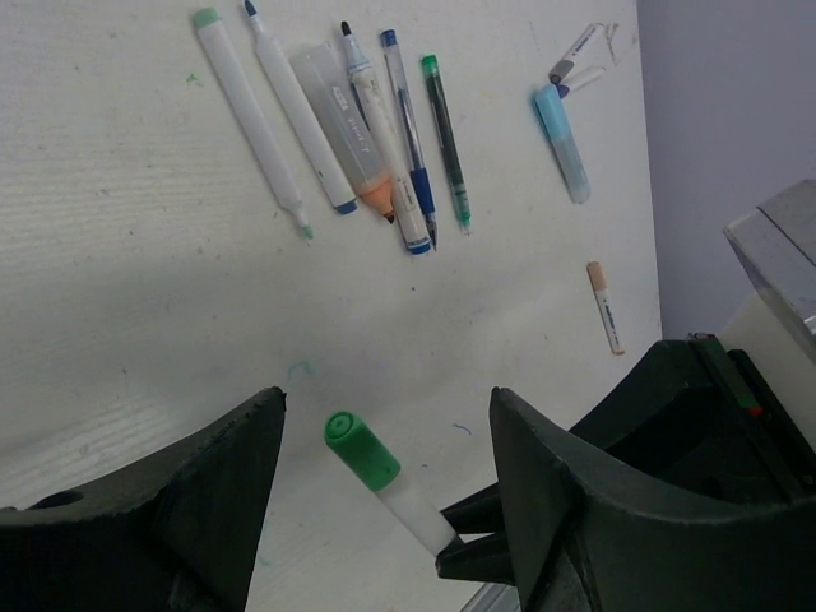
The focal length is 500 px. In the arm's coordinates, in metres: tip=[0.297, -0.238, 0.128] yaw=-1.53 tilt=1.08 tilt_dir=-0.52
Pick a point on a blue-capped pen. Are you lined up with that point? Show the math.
Blue-capped pen: at (421, 181)
Spot straight below the gripper: (215, 361)
Gap right in the picture ~ 0.127 m
Gap up in the picture ~ 0.106 m
Picture right, in the arm's axes = (cos(yaw), sin(yaw)) = (cos(-1.53), sin(-1.53)) = (0.041, -0.999)
Picture up, in the arm's axes = (-sin(yaw), cos(yaw)) = (0.999, 0.041)
Move = gap right * picture right + gap up * picture up = 0.127 * (0.041, -0.999) + 0.106 * (0.999, 0.041) = (0.111, -0.123) m
Target = tip + move = (0.297, -0.238) + (0.111, -0.123) = (0.408, -0.361) m
Length of the move = sqrt(0.111**2 + (-0.123)**2) = 0.166 m
Lined up (within 0.02 m)? 0.166 >= 0.02, so no
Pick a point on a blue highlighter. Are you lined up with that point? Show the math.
Blue highlighter: at (548, 105)
Spot straight below the gripper: (215, 361)
Gap right in the picture ~ 0.278 m
Gap up in the picture ~ 0.199 m
Picture right, in the arm's axes = (cos(yaw), sin(yaw)) = (cos(-1.53), sin(-1.53)) = (0.041, -0.999)
Picture up, in the arm's axes = (-sin(yaw), cos(yaw)) = (0.999, 0.041)
Move = gap right * picture right + gap up * picture up = 0.278 * (0.041, -0.999) + 0.199 * (0.999, 0.041) = (0.210, -0.270) m
Target = tip + move = (0.297, -0.238) + (0.210, -0.270) = (0.507, -0.508) m
Length of the move = sqrt(0.210**2 + (-0.270)**2) = 0.342 m
Lined up (within 0.02 m)? 0.342 >= 0.02, so no
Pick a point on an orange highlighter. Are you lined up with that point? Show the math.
Orange highlighter: at (321, 77)
Spot straight below the gripper: (215, 361)
Gap right in the picture ~ 0.048 m
Gap up in the picture ~ 0.144 m
Picture right, in the arm's axes = (cos(yaw), sin(yaw)) = (cos(-1.53), sin(-1.53)) = (0.041, -0.999)
Picture up, in the arm's axes = (-sin(yaw), cos(yaw)) = (0.999, 0.041)
Move = gap right * picture right + gap up * picture up = 0.048 * (0.041, -0.999) + 0.144 * (0.999, 0.041) = (0.146, -0.042) m
Target = tip + move = (0.297, -0.238) + (0.146, -0.042) = (0.443, -0.280) m
Length of the move = sqrt(0.146**2 + (-0.042)**2) = 0.152 m
Lined up (within 0.02 m)? 0.152 >= 0.02, so no
